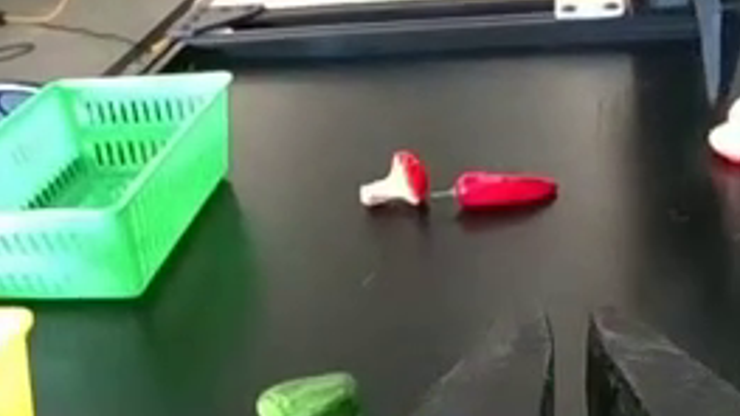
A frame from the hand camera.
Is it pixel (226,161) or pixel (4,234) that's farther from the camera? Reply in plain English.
The more distant is pixel (226,161).
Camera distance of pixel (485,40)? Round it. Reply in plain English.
The camera is 65cm from pixel (485,40).
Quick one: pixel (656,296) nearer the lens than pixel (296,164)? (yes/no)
yes
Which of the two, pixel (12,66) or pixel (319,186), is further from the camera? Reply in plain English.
Pixel (12,66) is the farther one.
